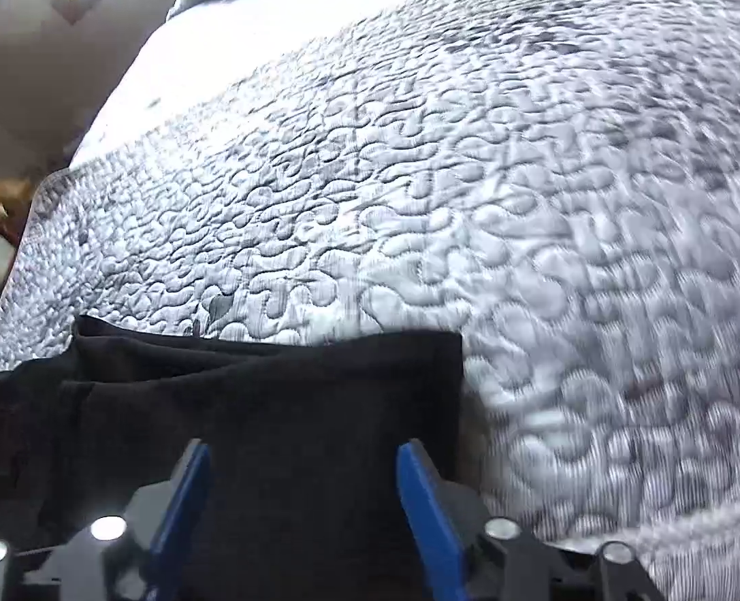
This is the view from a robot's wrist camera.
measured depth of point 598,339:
7.0 in
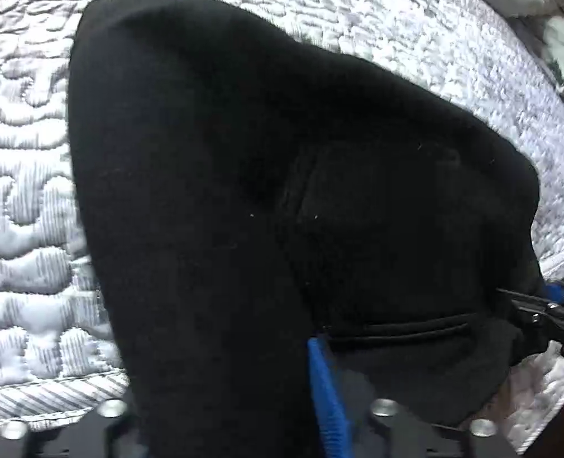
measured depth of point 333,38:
9.9 in
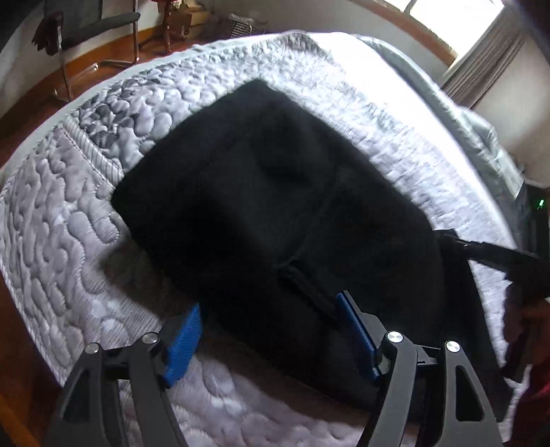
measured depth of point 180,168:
4.3 in
